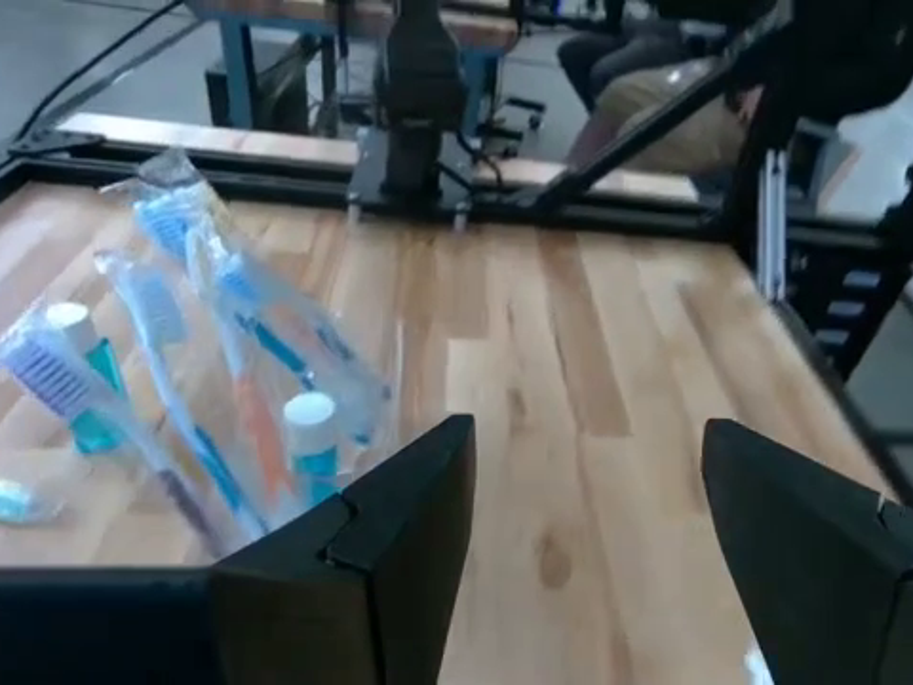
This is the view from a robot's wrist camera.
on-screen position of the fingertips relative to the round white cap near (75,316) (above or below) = Below.
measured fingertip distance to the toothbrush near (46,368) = 21.1 centimeters.
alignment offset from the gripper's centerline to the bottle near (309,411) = Left 11.9 centimeters, down 7.2 centimeters.
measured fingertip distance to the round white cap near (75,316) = 33.3 centimeters.
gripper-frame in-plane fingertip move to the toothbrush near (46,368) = Left 18.3 centimeters, down 2.4 centimeters.
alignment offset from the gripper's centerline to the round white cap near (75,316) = Left 25.5 centimeters, down 3.9 centimeters.
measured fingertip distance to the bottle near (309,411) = 21.5 centimeters.
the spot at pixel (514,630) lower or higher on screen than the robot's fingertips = Lower.
